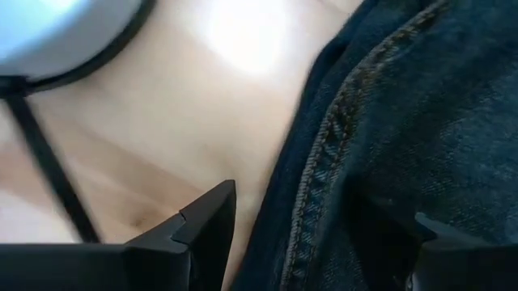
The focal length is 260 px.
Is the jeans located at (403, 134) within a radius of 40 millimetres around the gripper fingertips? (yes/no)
no
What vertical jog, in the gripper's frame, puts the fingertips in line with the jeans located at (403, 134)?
up: 24 millimetres
